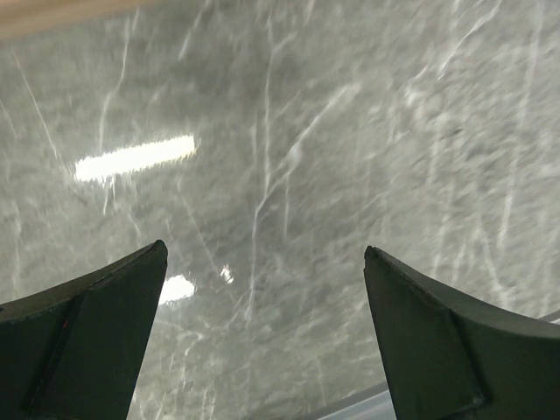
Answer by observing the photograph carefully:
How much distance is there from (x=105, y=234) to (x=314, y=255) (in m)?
0.19

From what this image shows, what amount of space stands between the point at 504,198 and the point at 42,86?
46.9cm

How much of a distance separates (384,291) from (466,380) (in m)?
0.05

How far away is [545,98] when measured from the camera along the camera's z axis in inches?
15.20

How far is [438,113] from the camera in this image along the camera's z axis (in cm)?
35.7

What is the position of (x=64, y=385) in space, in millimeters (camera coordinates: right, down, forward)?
(-50, 41, 79)

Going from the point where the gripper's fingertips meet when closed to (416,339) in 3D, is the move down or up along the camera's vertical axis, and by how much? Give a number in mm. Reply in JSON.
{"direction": "down", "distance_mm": 17}

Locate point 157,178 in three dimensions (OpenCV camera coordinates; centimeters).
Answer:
(-10.7, -3.0, 30.0)

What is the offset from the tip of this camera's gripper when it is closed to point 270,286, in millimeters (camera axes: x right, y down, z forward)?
(-2, 54, 183)

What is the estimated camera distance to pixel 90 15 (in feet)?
0.90

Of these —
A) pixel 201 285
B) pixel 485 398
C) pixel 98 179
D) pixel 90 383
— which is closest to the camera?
pixel 485 398

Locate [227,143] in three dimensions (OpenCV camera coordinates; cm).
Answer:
(-4.7, -6.2, 31.1)

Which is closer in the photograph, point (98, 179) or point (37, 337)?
point (37, 337)

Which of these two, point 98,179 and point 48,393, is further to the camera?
point 98,179

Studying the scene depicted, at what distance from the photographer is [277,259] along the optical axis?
33.1 cm

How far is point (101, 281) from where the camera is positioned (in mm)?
98

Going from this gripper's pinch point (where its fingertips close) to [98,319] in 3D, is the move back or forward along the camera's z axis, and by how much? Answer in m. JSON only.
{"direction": "back", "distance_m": 0.056}

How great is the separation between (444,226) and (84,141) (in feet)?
1.19

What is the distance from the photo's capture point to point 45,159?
279mm

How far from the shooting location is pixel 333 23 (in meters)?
0.32

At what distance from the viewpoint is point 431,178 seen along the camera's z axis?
36.2cm

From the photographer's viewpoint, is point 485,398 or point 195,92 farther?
point 195,92

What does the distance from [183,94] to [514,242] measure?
39.3 centimetres

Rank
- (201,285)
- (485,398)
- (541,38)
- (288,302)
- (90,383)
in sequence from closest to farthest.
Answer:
(485,398) < (90,383) < (201,285) < (288,302) < (541,38)

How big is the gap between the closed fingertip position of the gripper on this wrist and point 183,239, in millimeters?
180

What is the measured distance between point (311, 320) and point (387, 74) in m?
0.26

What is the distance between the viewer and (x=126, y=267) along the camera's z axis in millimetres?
112
